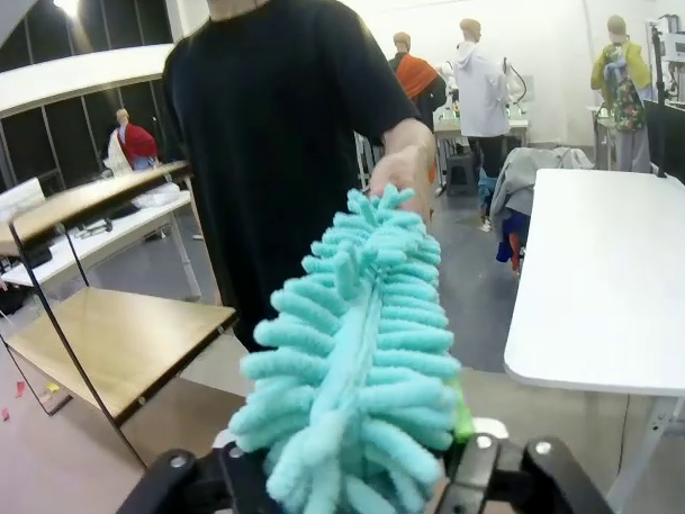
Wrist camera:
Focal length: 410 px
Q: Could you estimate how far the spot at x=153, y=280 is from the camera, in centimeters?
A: About 318.0 cm
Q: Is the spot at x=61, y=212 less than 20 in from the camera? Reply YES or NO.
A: YES
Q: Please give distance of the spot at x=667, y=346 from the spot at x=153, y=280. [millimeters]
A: About 3437 mm
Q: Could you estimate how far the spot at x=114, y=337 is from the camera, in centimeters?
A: About 45.4 cm
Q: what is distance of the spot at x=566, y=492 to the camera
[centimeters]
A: About 7.3 cm
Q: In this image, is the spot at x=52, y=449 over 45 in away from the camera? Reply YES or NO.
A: NO
